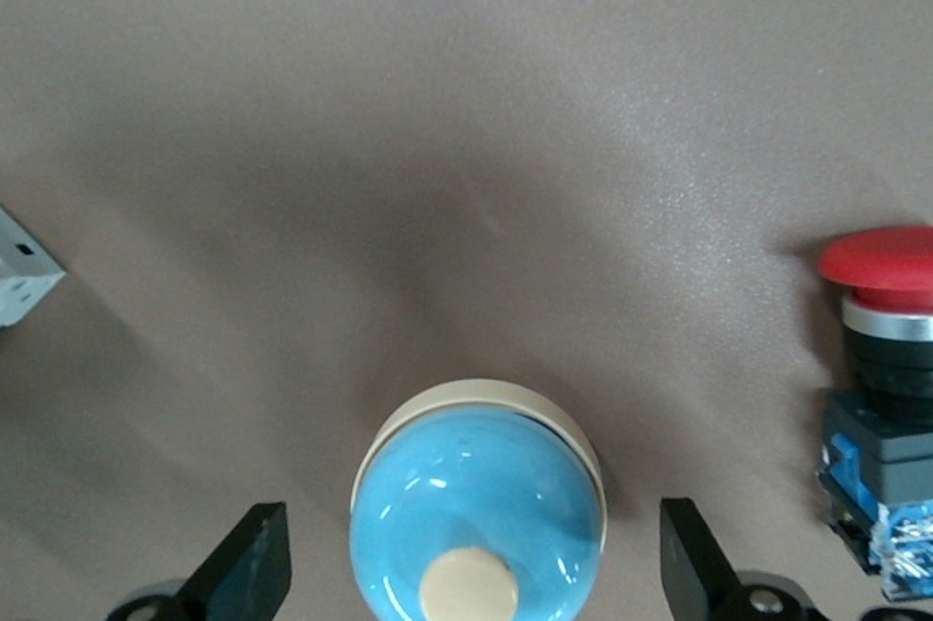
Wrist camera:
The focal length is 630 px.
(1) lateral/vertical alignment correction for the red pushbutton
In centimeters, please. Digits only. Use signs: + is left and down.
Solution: [-9.5, -4.3]
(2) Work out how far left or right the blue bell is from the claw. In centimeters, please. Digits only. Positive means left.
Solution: -0.2
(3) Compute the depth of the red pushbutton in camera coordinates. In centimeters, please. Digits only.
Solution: 12.8
